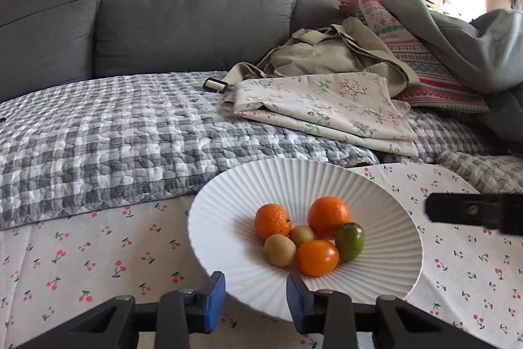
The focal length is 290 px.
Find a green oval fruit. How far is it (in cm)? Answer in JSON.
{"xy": [350, 241], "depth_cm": 24.1}
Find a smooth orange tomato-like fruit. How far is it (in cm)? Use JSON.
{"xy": [317, 257], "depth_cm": 23.6}
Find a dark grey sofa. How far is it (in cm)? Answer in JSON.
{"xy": [182, 19], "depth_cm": 62.8}
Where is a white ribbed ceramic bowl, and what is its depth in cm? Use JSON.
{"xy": [221, 199], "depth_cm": 28.0}
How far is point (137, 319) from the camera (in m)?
0.088
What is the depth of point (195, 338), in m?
0.196
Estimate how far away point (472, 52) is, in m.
0.405
